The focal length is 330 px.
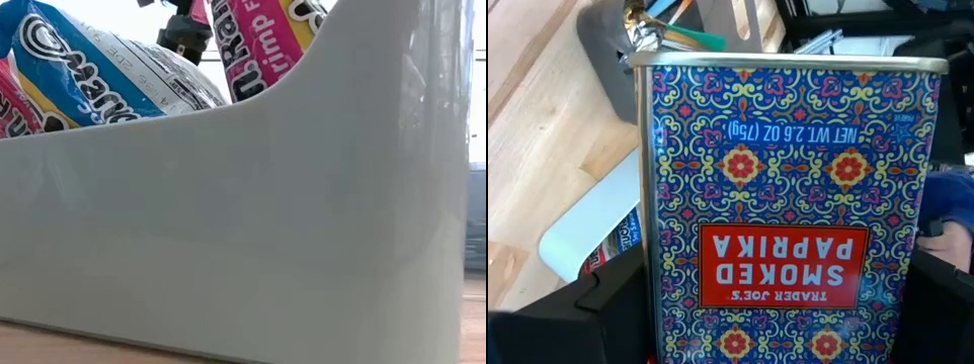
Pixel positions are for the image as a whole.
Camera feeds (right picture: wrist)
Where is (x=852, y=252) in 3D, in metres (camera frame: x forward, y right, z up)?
(0.071, 0.027, -0.015)

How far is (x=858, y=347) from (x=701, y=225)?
0.156 ft

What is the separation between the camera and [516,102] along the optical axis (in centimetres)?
27.8

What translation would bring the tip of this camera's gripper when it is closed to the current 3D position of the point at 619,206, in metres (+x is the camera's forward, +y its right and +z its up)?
(0.197, -0.114, -0.003)

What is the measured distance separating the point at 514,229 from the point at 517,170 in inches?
2.18

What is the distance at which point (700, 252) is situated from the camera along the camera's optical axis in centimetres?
7.1

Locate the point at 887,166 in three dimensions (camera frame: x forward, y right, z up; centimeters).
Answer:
(6.6, 3.2, 0.3)

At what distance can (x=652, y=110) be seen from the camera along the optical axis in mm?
64

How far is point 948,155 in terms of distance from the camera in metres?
0.155

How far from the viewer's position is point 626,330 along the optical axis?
6.9cm

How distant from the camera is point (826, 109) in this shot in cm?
6.4

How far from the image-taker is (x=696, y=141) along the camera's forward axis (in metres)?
0.066

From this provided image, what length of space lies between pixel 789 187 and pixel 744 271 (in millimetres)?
21

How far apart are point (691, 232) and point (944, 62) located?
6.0 cm

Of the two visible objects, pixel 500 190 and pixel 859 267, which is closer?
pixel 859 267

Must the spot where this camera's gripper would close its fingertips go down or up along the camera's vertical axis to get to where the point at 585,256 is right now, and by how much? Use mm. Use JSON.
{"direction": "down", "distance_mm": 42}

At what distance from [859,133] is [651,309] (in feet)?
0.196

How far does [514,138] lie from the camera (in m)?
0.282

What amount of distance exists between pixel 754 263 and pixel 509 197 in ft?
0.971

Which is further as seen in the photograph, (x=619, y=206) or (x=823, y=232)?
(x=619, y=206)

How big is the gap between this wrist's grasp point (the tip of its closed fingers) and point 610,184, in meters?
0.272

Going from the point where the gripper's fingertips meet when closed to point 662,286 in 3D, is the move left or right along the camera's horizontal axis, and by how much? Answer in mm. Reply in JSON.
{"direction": "left", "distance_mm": 26}

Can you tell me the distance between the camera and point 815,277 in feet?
0.236

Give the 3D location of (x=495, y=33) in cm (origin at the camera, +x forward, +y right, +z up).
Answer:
(25.6, -18.5, 11.7)

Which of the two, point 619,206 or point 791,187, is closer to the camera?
point 791,187
